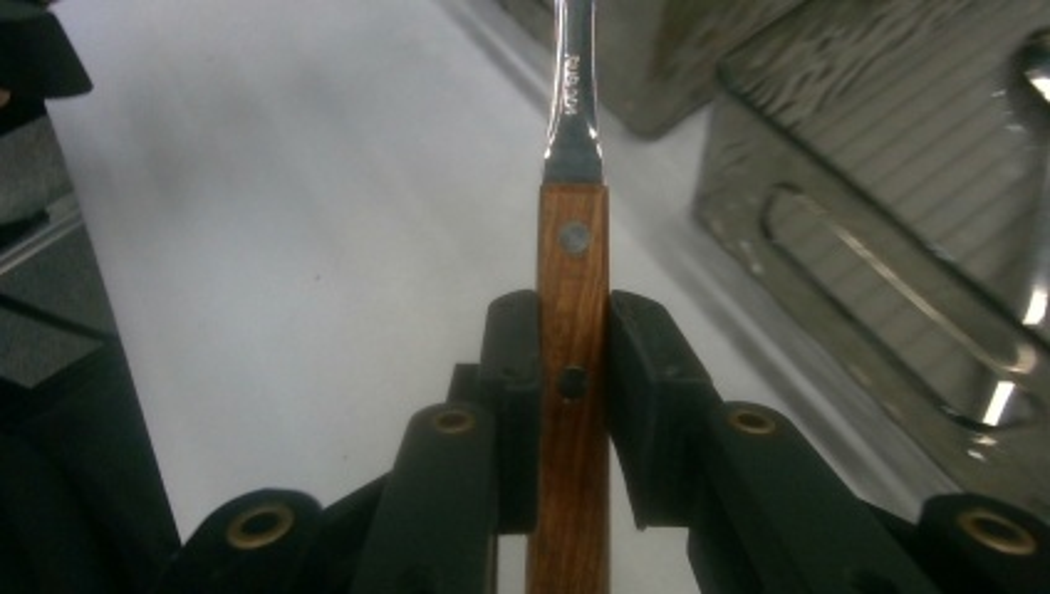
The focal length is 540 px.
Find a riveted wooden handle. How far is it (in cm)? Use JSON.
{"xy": [570, 285], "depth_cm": 8.6}
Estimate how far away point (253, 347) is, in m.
0.228
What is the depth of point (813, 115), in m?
0.227
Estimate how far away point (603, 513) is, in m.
0.086
